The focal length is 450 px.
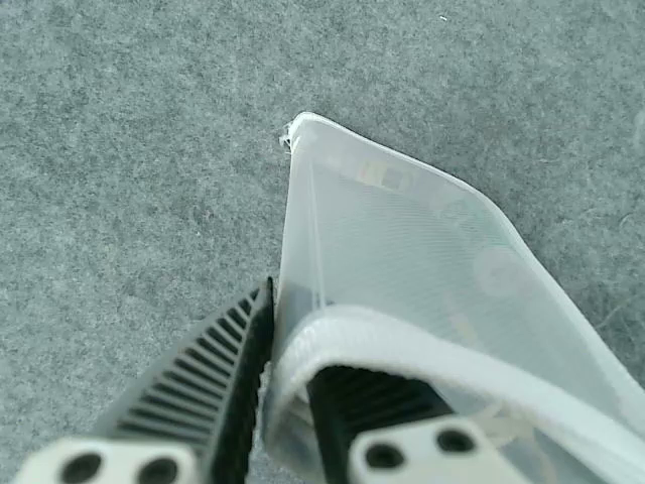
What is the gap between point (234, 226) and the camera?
0.277m

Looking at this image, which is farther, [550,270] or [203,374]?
[550,270]

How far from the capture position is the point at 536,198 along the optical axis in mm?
306

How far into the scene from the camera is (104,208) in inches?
10.54

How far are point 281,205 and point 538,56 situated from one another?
206 millimetres

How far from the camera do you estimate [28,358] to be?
10.21 inches

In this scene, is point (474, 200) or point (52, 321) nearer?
point (52, 321)

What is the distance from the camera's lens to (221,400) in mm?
88

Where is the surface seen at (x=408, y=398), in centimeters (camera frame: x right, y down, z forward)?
(1.7, 3.0, 8.8)

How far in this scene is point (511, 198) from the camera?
304 millimetres

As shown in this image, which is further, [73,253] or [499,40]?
[499,40]

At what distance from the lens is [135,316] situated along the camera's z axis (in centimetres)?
26.8

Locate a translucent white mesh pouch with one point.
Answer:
(402, 242)

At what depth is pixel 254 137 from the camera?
28.1 centimetres

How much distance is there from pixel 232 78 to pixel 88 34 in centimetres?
8.6

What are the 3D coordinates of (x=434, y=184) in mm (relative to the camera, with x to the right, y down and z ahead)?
(73, -39, 295)

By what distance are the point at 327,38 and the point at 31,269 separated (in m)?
0.225

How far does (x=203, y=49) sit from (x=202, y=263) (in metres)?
0.130
